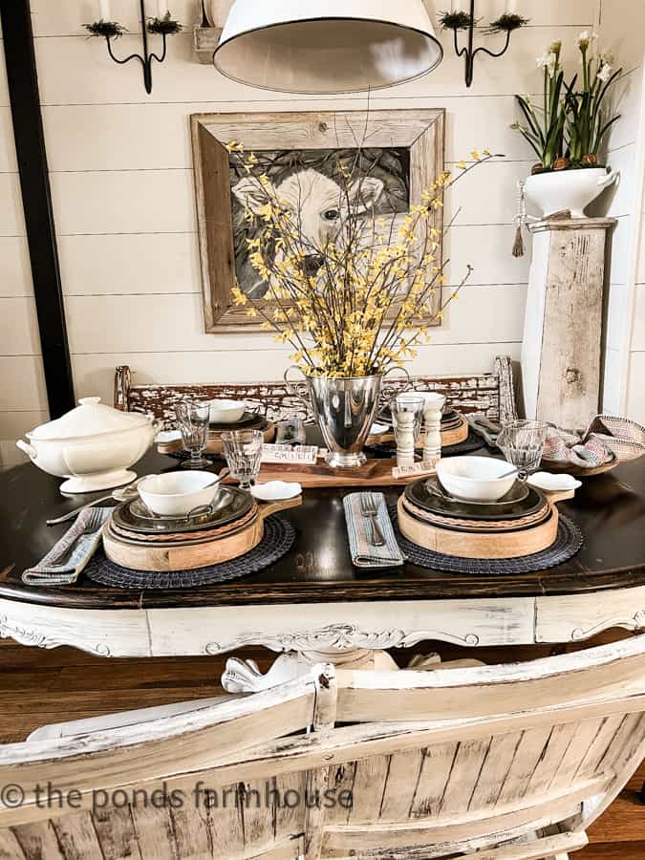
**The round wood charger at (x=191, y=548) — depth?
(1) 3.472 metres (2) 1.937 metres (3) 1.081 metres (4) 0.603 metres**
2

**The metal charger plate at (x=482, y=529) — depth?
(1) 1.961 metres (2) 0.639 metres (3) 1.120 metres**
1

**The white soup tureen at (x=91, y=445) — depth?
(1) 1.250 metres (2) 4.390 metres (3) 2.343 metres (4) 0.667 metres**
3

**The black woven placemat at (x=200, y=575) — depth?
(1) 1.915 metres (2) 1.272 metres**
1

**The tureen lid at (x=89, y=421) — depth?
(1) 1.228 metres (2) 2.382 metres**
2

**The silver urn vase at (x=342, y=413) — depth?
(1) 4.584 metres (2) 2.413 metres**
2

